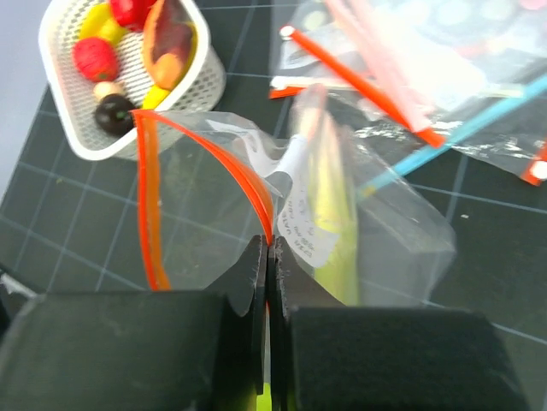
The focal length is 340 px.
Is the spot at 416,83 nearer the camera than the spot at 519,302, or is it the reverse? Reply in plain English.
Answer: The closer one is the spot at 519,302.
Quick one: depth of the spot at 313,319? Reply in plain English.
Answer: The spot at 313,319 sits about 3.3 centimeters away.
What's the range from the camera to the spot at 24,298? Reply in plain English.
Answer: 54.1 centimeters from the camera.
How far does the camera sit from the spot at 455,32? Reply in plain English.
Answer: Looks like 35.3 centimeters.
How far off is the spot at 280,91 from whoever took this picture? Reply in plain English.
Answer: It's about 42.5 centimeters away.
How long would a straight line from the spot at 313,319 to the spot at 519,302 be? Reply in plain English.
Answer: Straight line: 33.6 centimeters.
quick q: the spot at 359,120 under 60 centimeters from the cam? (yes/no)
Answer: yes
